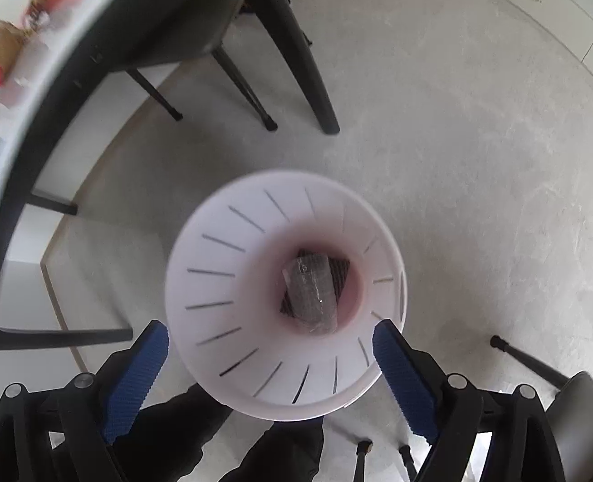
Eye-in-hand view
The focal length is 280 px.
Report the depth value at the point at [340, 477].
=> ~67.5 centimeters
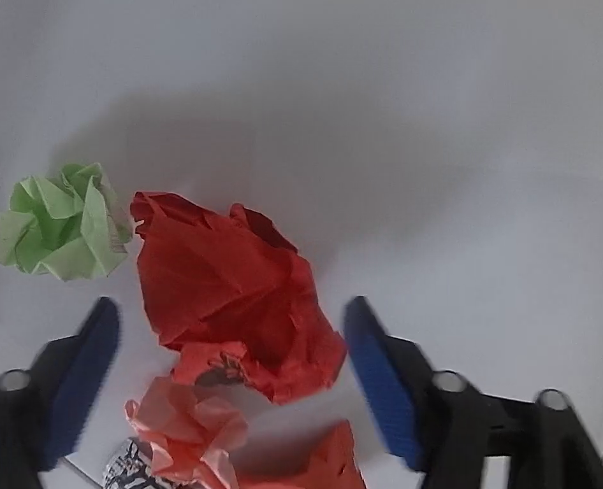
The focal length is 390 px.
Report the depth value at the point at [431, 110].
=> ~14.5 centimeters
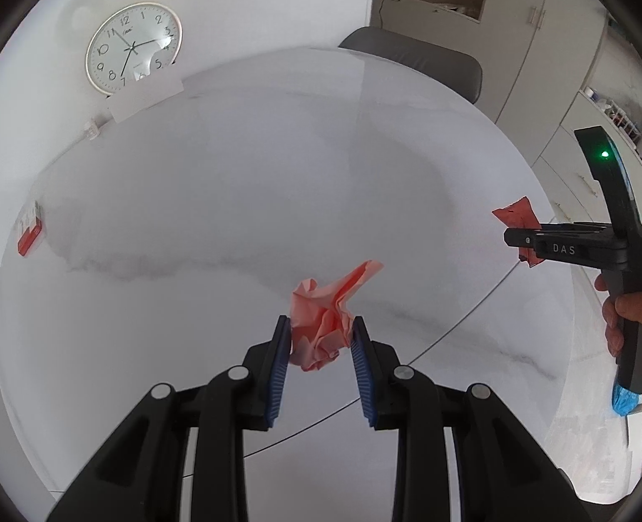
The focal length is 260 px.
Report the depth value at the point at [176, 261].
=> ~25.6 centimeters
